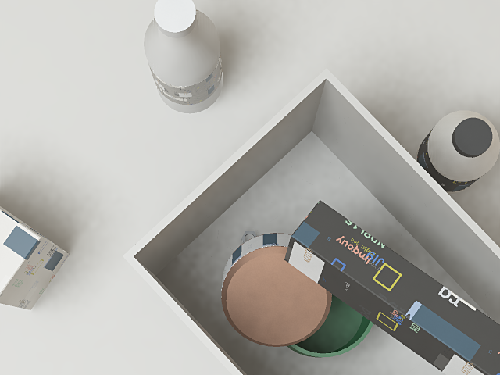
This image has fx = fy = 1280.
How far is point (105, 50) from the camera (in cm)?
115.8
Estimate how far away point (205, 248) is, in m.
1.131
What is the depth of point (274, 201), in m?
1.137
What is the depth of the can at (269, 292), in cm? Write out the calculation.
Physical span ≈ 8.7 cm
Edge pixels: (238, 247), (302, 340)
Span in pixels = √((302 - 238)² + (340 - 247)²) = 113 px
Depth = focal length · physical span / span in pixels = 1280 · 8.7 / 113 = 98.5 cm
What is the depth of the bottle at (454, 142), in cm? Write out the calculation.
Physical span ≈ 5.6 cm
Edge pixels: (436, 124), (484, 173)
Span in pixels = √((484 - 436)² + (173 - 124)²) = 69 px
Depth = focal length · physical span / span in pixels = 1280 · 5.6 / 69 = 103.9 cm
